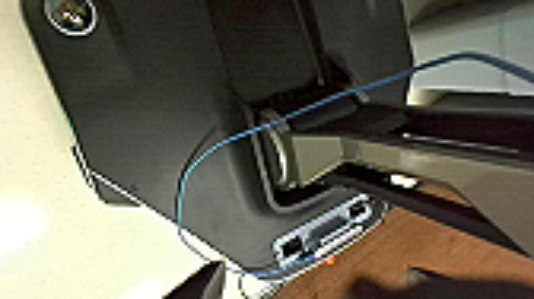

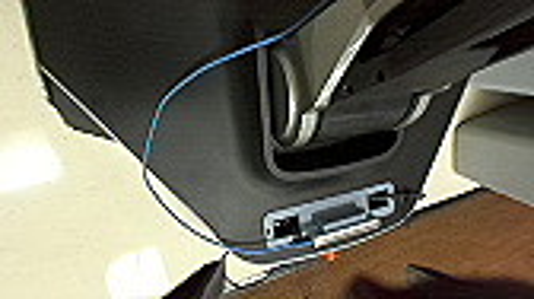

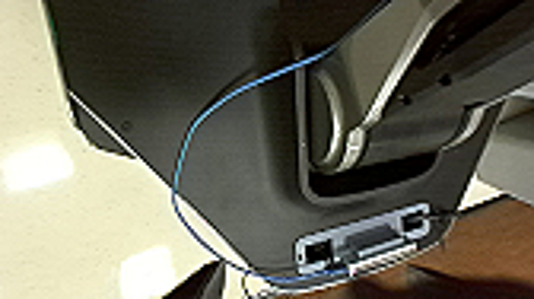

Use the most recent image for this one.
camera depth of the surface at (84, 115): 29 centimeters
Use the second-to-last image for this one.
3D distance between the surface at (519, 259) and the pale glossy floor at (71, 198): 176 centimeters
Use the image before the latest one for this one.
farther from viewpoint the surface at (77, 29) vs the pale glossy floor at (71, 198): the pale glossy floor at (71, 198)
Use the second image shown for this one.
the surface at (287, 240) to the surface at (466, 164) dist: 84 centimeters
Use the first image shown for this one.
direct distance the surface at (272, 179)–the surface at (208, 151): 11 centimeters
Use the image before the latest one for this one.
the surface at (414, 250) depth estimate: 104 centimeters
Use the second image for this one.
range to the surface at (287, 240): 40 centimeters
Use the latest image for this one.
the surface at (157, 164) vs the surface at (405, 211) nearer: the surface at (157, 164)
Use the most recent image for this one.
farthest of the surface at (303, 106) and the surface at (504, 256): the surface at (504, 256)
